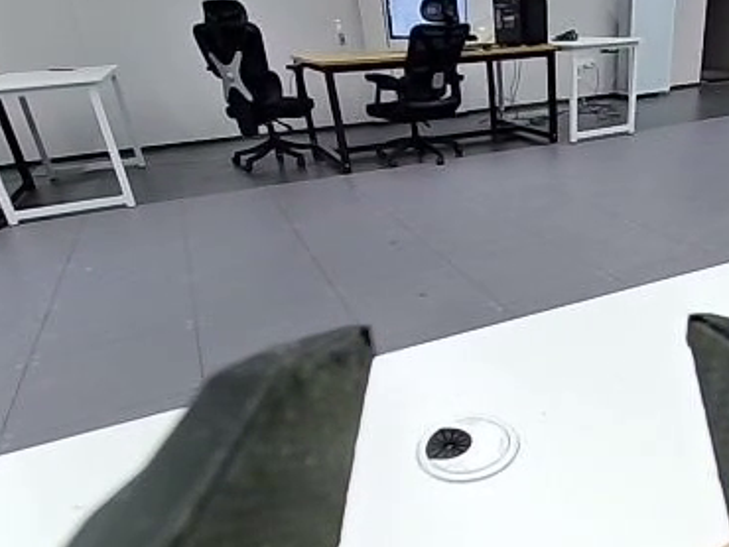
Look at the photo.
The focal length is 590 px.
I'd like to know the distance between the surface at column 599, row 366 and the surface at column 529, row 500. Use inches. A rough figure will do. roughly 6in
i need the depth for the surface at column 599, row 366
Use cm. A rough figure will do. roughly 43cm
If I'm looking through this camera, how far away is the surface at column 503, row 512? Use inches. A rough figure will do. roughly 12in
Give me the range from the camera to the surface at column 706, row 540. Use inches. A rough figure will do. roughly 11in
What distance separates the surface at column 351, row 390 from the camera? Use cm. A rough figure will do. roughly 9cm
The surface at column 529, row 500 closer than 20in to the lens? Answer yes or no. yes
